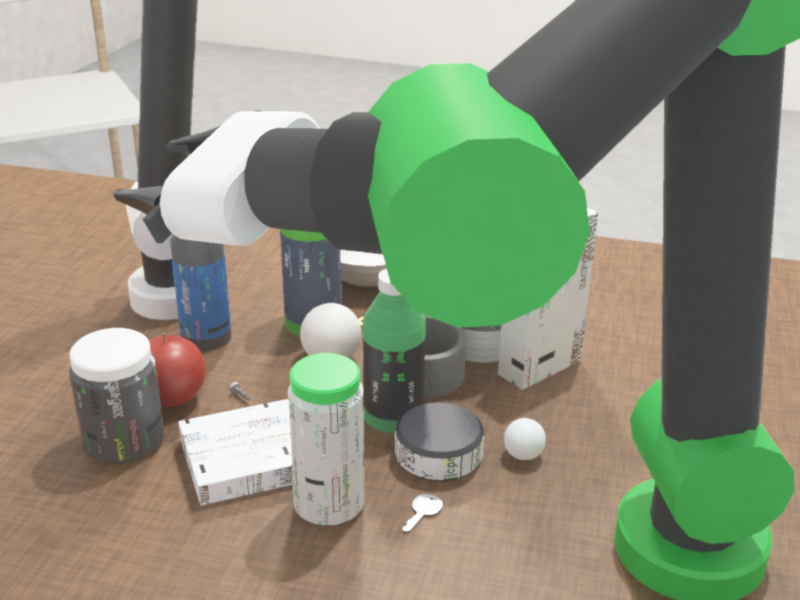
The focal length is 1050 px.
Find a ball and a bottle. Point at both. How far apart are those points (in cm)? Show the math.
Ball: at (524, 439), depth ≈ 98.8 cm
Bottle: at (201, 292), depth ≈ 113.4 cm
Gap in the image plane ≈ 36.1 cm
Depth gap = 113.4 − 98.8 = 14.6 cm
Straight-line distance = √(gap in the image plane² + depth gap²) = √(36.1² + 14.6²) = 38.9 cm
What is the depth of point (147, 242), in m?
1.175
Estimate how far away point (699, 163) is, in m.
0.686
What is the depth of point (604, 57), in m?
0.532
